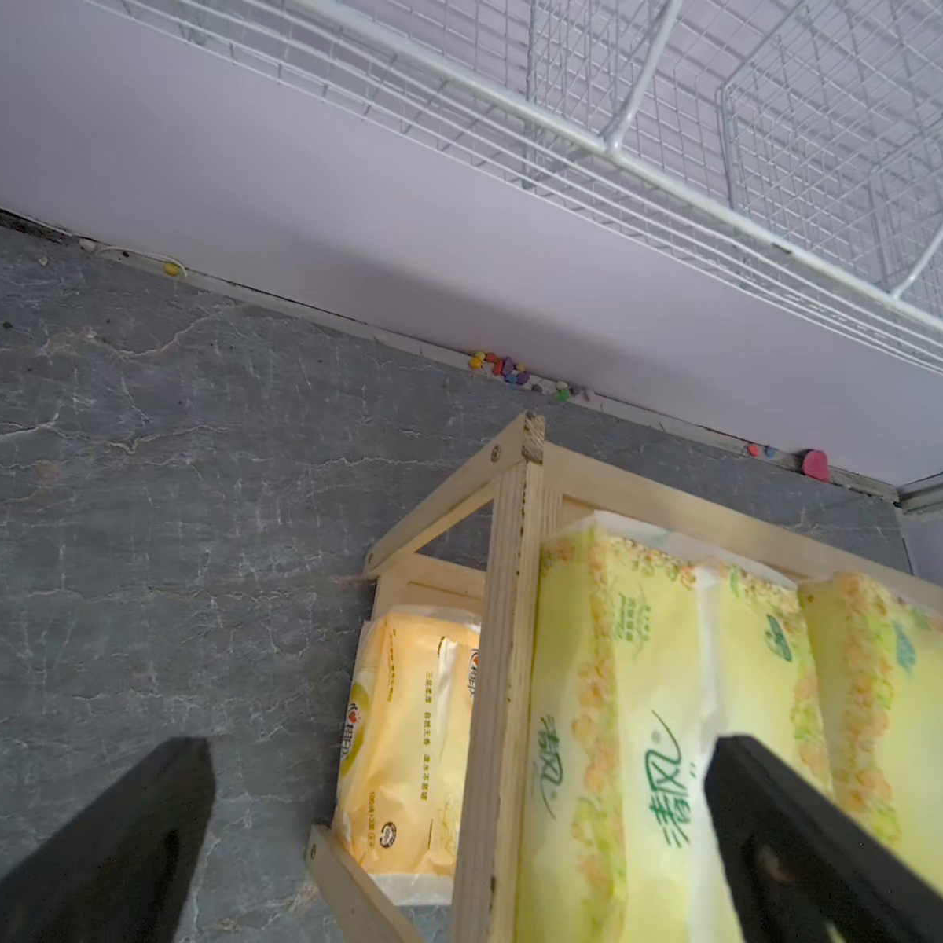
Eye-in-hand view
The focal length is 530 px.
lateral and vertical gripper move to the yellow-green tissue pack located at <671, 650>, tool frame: 7 cm to the right and 3 cm down
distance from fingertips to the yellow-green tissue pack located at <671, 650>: 9 cm
